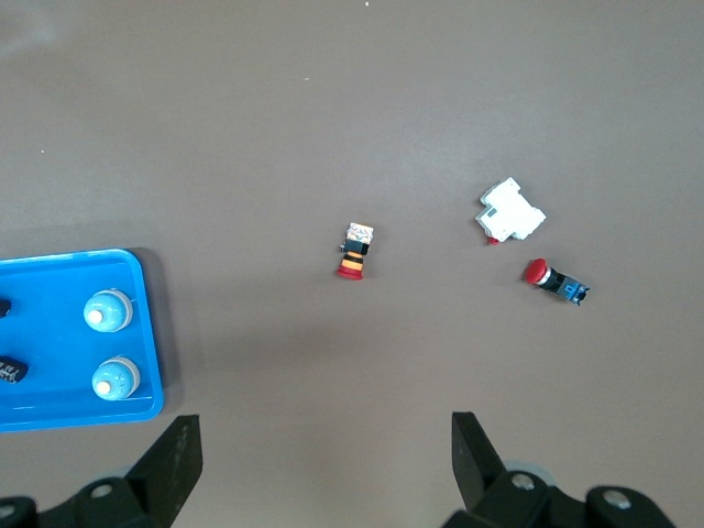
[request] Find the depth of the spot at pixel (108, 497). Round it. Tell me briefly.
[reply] About 4 inches.
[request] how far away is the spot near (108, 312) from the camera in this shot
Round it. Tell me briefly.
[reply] Close to 24 inches.
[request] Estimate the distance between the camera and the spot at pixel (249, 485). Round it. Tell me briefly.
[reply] Maybe 27 inches.
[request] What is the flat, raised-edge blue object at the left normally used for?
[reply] Holding or carrying items
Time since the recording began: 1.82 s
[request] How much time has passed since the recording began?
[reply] 1.82 s
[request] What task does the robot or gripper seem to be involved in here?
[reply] It seems to be sorting or moving small items between the grey surface and a tray.
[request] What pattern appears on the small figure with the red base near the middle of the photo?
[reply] Black and yellow-orange stripes
